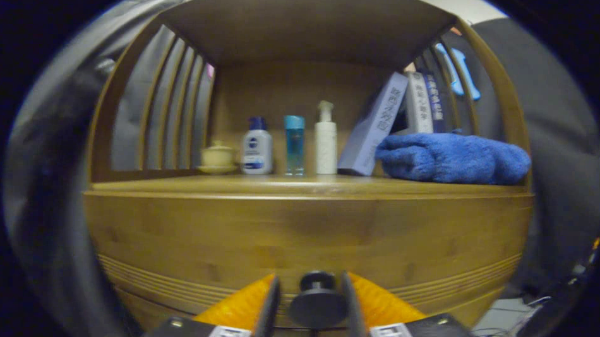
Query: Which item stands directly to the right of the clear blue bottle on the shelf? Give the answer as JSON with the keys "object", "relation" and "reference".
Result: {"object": "white pump bottle", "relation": "next to", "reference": "clear blue bottle"}
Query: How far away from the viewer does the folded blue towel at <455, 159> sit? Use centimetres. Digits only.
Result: 14.6
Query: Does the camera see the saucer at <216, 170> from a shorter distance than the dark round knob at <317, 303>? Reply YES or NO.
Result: NO
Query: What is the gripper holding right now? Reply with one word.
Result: Nothing
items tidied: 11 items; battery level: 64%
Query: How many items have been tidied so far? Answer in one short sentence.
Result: 11 items have been tidied so far.
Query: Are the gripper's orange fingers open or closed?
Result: Open
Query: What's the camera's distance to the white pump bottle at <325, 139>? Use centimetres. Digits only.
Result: 44.1
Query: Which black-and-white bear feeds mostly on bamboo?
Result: The giant panda
